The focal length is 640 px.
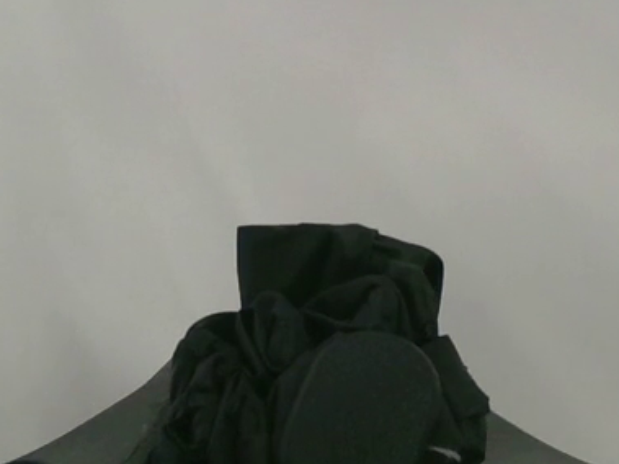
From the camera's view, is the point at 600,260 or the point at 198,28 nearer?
the point at 600,260

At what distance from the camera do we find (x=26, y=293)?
10.28 inches

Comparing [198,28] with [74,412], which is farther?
[198,28]

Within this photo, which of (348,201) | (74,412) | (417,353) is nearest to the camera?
(417,353)

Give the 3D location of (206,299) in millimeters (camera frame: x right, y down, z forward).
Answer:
(-42, 28, 261)

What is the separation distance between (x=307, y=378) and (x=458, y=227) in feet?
0.693

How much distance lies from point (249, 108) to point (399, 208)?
0.302ft

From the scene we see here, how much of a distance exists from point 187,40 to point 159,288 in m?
0.151

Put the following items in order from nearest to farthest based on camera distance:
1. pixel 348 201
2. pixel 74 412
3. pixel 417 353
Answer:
1. pixel 417 353
2. pixel 74 412
3. pixel 348 201

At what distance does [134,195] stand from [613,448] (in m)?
0.223

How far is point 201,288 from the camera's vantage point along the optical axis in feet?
0.867

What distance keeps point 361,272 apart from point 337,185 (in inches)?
7.46

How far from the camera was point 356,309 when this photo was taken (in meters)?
0.100

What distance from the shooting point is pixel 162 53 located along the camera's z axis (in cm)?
34.2

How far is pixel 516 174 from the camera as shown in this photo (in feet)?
0.988

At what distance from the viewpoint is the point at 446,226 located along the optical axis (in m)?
0.284

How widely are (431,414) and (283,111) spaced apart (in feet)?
0.833

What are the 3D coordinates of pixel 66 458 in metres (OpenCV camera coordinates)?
(-0.032, 0.030, 0.081)

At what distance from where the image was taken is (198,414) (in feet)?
0.301

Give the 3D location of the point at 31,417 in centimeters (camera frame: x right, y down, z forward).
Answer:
(-10.4, 6.9, 23.3)

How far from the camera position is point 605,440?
23.3cm

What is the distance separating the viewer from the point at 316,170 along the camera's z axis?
11.81 inches

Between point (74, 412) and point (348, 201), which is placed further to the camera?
point (348, 201)
